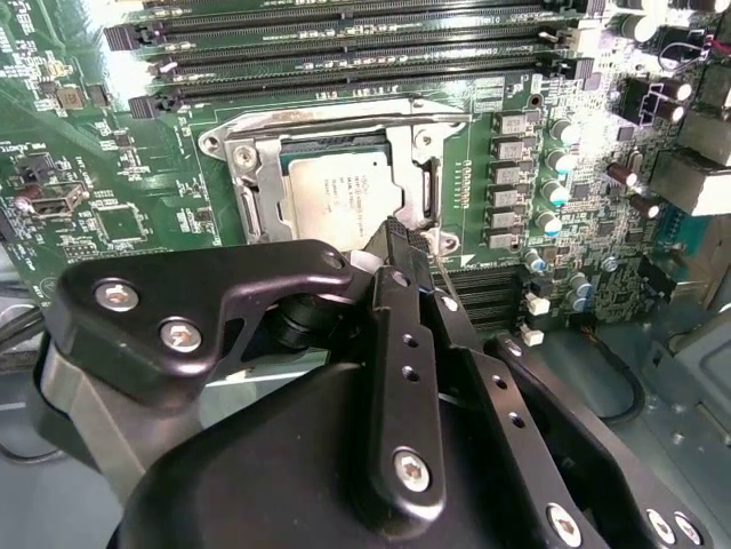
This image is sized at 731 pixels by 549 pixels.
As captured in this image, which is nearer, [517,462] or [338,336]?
[517,462]

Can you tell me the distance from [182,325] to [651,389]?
0.704ft

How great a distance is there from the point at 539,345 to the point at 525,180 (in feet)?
0.310

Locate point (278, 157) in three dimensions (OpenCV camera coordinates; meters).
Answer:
(-0.032, -0.043, 0.170)

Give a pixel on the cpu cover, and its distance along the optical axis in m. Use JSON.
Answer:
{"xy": [249, 200], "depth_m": 0.178}

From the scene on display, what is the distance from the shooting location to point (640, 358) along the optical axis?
22.5cm

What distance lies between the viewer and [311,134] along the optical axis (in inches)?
6.68

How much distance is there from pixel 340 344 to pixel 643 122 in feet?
0.494

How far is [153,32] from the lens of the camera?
0.142 m

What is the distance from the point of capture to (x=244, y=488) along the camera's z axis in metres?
0.060

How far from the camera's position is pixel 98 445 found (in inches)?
2.67

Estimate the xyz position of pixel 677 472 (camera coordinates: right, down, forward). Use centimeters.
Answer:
(12.6, 8.1, 17.9)

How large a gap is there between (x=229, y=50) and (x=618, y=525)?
0.167 m

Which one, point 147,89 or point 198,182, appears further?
point 198,182

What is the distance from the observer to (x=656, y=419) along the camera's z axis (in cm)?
19.7

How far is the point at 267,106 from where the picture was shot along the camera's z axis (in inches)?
6.51

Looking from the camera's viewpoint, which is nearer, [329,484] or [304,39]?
[329,484]

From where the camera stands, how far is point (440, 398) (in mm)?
94
